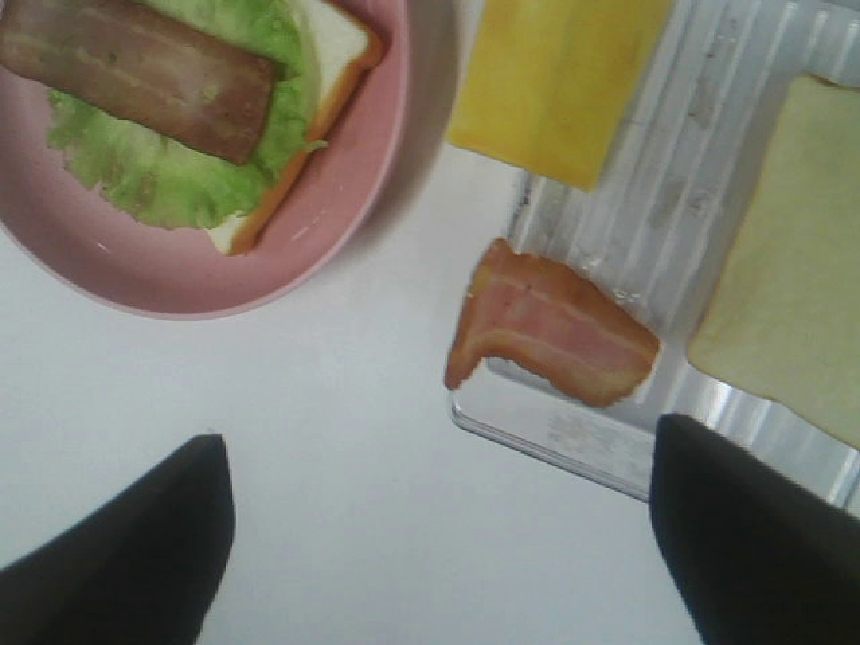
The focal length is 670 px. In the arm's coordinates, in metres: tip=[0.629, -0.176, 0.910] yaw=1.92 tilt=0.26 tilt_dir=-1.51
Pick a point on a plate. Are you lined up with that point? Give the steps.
Plate: pixel (136, 268)
Going straight down, the gripper lands at: (507, 299)
Error right in the picture ≈ -0.167 m
Error up in the picture ≈ -0.008 m (as if seen from straight overhead; perspective puts the point's pixel above the landing spot)
Picture right, in the arm's axes = (cos(yaw), sin(yaw)) = (cos(1.92), sin(1.92)) = (-0.342, 0.940)
Picture up, in the arm's axes = (-sin(yaw), cos(yaw)) = (-0.940, -0.342)
Move = error right × picture right + error up × picture up = -0.167 × (-0.342, 0.940) + (-0.008) × (-0.940, -0.342) = (0.065, -0.154) m
Goal = tip + move = (0.629, -0.176) + (0.065, -0.154) = (0.694, -0.330) m
Distance to move = √(0.065² + (-0.154)²) = 0.167 m
Lined up (within 0.02 m)? 0.167 ≥ 0.02, so no
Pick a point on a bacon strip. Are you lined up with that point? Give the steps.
Bacon strip: pixel (532, 315)
Going straight down, the gripper lands at: (507, 299)
Error right in the picture ≈ 0.007 m
Error up in the picture ≈ -0.014 m
Picture right, in the arm's axes = (cos(yaw), sin(yaw)) = (cos(1.92), sin(1.92)) = (-0.342, 0.940)
Picture up, in the arm's axes = (-sin(yaw), cos(yaw)) = (-0.940, -0.342)
Move = error right × picture right + error up × picture up = 0.007 × (-0.342, 0.940) + (-0.014) × (-0.940, -0.342) = (0.011, 0.011) m
Goal = tip + move = (0.629, -0.176) + (0.011, 0.011) = (0.640, -0.165) m
Distance to move = √(0.011² + 0.011²) = 0.016 m
Lined up (within 0.02 m)? 0.016 < 0.02, so yes
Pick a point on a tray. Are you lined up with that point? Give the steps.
Tray: pixel (649, 235)
Going straight down, the gripper lands at: (507, 299)
Error right in the picture ≈ 0.048 m
Error up in the picture ≈ 0.014 m
Picture right, in the arm's axes = (cos(yaw), sin(yaw)) = (cos(1.92), sin(1.92)) = (-0.342, 0.940)
Picture up, in the arm's axes = (-sin(yaw), cos(yaw)) = (-0.940, -0.342)
Move = error right × picture right + error up × picture up = 0.048 × (-0.342, 0.940) + 0.014 × (-0.940, -0.342) = (-0.030, 0.040) m
Goal = tip + move = (0.629, -0.176) + (-0.030, 0.040) = (0.599, -0.136) m
Distance to move = √((-0.030)² + 0.040²) = 0.050 m
Lined up (within 0.02 m)? 0.050 ≥ 0.02, so no
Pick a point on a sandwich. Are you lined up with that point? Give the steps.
Sandwich: pixel (192, 140)
Going straight down, the gripper lands at: (507, 299)
Error right in the picture ≈ -0.127 m
Error up in the picture ≈ 0.047 m
Picture right, in the arm's axes = (cos(yaw), sin(yaw)) = (cos(1.92), sin(1.92)) = (-0.342, 0.940)
Picture up, in the arm's axes = (-sin(yaw), cos(yaw)) = (-0.940, -0.342)
Move = error right × picture right + error up × picture up = -0.127 × (-0.342, 0.940) + 0.047 × (-0.940, -0.342) = (-0.001, -0.135) m
Goal = tip + move = (0.629, -0.176) + (-0.001, -0.135) = (0.628, -0.311) m
Distance to move = √((-0.001)² + (-0.135)²) = 0.135 m
Lined up (within 0.02 m)? 0.135 ≥ 0.02, so no
